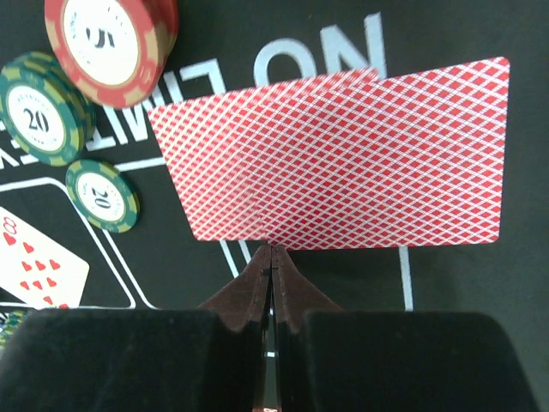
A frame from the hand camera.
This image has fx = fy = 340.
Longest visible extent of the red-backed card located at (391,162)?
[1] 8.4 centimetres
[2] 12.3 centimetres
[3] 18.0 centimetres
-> 2
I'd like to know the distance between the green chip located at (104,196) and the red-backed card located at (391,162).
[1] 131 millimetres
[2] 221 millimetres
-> 1
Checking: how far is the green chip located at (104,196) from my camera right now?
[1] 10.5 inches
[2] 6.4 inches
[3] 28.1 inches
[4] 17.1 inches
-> 2
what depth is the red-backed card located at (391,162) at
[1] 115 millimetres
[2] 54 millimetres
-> 1
